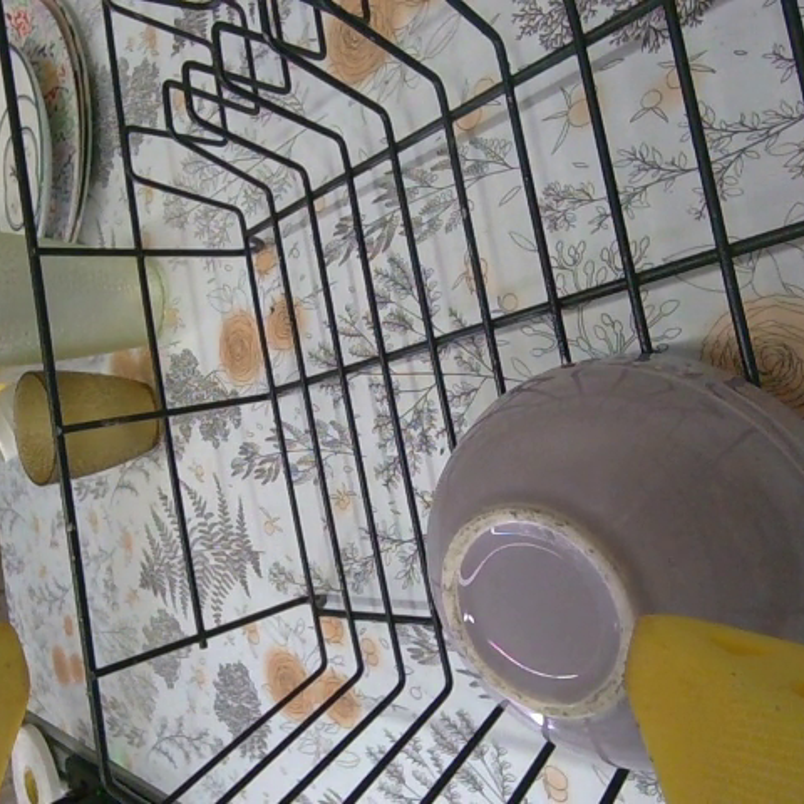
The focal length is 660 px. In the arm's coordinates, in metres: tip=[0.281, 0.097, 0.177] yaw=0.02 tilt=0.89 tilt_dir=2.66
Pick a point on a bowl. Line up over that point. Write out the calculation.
Bowl: at (623, 489)
Going straight down, the gripper lands at: (573, 546)
Offset right in the picture ≈ 0.006 m
Offset up in the picture ≈ 0.012 m
Picture right, in the arm's axes = (cos(yaw), sin(yaw)) = (cos(0.02), sin(0.02)) = (1.000, 0.020)
Picture up, in the arm's axes = (-sin(yaw), cos(yaw)) = (-0.020, 1.000)
Move = offset right × picture right + offset up × picture up = 0.006 × (1.000, 0.020) + 0.012 × (-0.020, 1.000) = (0.006, 0.012) m
Goal = tip + move = (0.281, 0.097) + (0.006, 0.012) = (0.287, 0.109) m
Distance to move = √(0.006² + 0.012²) = 0.013 m
Lined up already (within 0.02 m)? 0.013 < 0.02, so yes
